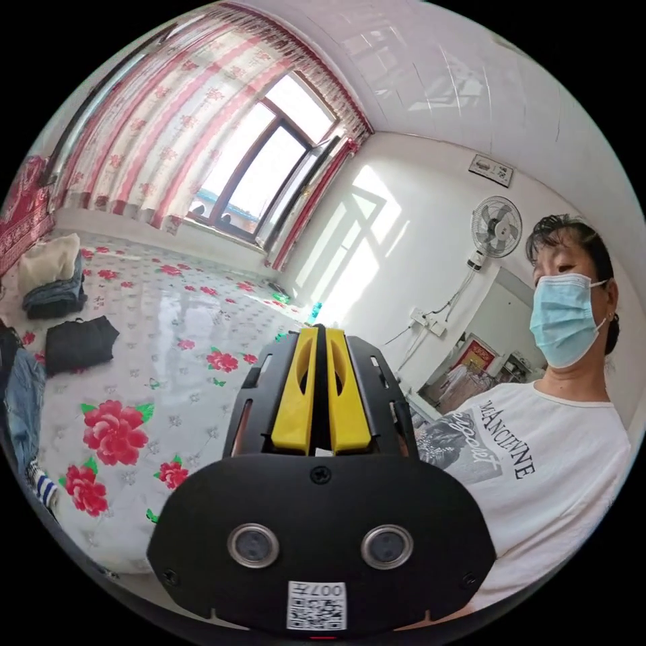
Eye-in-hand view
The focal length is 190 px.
Between the point at column 284, row 238 and the point at column 401, row 334, which is nearer the lens?
Answer: the point at column 401, row 334
From this vantage point, how far off is the bed located at column 168, row 336? Use feet. Roughly is fine.
Answer: 2 feet
Tell me the distance from the camera to the point at column 274, row 321. Use feet. Roughly is fine.
Answer: 5 feet
Estimate the distance between the camera and the point at column 394, row 167. Use feet. Roughly is fine.
Answer: 6 feet
